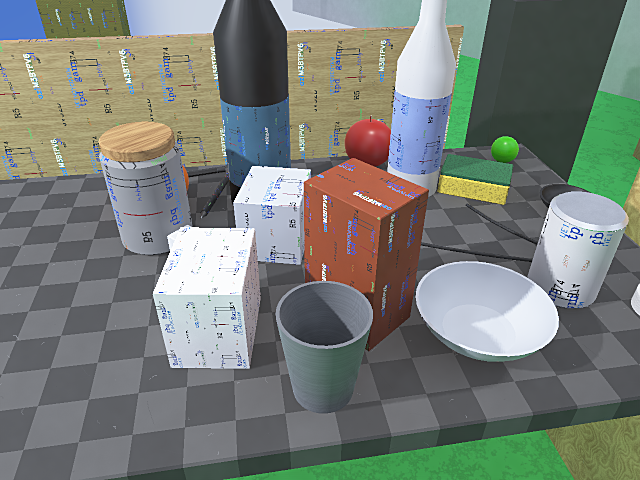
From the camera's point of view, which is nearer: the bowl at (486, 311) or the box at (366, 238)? The box
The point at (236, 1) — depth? 0.573 m
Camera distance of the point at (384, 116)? 1.204 m
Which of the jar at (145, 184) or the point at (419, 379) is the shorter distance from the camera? The point at (419, 379)
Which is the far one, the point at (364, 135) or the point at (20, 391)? The point at (364, 135)
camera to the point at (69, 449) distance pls 0.419 m
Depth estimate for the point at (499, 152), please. 0.822 m
